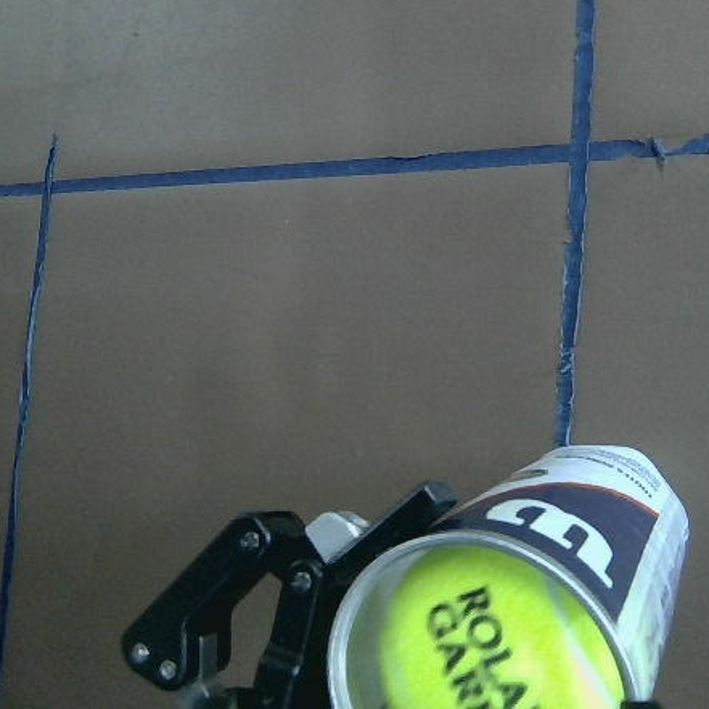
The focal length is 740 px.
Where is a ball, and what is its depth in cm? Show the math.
Pixel: (481, 632)
Edges: (383, 627), (595, 627)
Span in pixels = 595 - 383 = 212 px
Real span: about 4.4 cm
Distance from the camera = focal length * real span / span in pixels = 740 * 4.4 / 212 = 15.4 cm
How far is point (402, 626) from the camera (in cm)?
16.0
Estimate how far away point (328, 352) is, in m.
0.443
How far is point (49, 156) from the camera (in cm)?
56.8
